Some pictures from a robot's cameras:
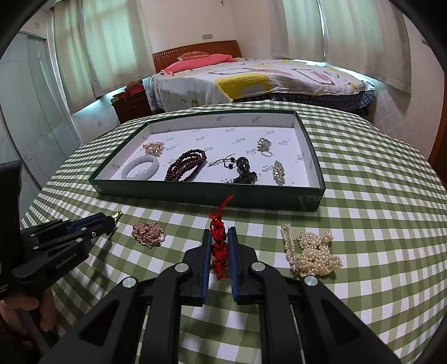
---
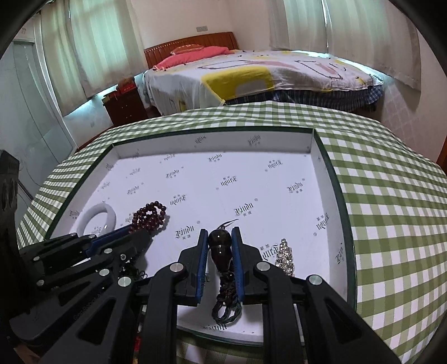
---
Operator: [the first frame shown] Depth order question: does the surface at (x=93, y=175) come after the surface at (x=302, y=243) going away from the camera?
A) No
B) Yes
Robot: B
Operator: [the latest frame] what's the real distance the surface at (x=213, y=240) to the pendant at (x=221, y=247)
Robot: 0.008 m
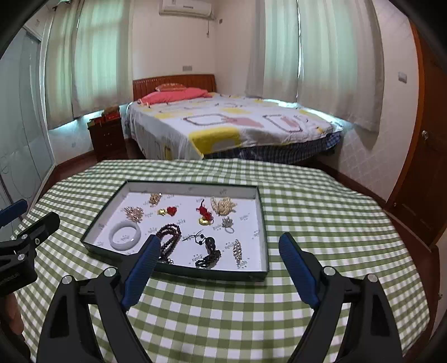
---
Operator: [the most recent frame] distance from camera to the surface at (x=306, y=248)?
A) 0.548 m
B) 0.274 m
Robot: B
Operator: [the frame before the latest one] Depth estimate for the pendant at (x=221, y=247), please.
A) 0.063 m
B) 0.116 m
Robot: B
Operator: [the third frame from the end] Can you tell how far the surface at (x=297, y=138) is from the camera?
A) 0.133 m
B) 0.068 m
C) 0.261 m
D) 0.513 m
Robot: C
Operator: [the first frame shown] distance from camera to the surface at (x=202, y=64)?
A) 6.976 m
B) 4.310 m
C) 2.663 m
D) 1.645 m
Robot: D
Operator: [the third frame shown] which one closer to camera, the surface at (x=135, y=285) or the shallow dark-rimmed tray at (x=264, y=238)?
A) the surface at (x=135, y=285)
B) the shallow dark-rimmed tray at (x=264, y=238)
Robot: A
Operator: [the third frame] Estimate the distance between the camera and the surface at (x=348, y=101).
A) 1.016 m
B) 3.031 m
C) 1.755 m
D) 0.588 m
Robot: A
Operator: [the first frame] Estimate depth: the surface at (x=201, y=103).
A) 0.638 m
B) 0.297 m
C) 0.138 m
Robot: A
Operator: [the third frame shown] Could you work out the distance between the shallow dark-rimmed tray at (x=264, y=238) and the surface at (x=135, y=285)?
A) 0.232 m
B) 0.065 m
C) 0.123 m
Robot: A
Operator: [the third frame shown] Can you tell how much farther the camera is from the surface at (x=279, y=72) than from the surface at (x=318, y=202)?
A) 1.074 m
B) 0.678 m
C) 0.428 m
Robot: A
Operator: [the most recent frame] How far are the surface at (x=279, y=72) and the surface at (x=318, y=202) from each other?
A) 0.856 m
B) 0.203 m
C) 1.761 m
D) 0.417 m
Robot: C
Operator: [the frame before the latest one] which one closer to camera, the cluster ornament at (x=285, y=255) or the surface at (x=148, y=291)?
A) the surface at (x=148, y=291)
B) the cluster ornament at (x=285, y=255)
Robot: A
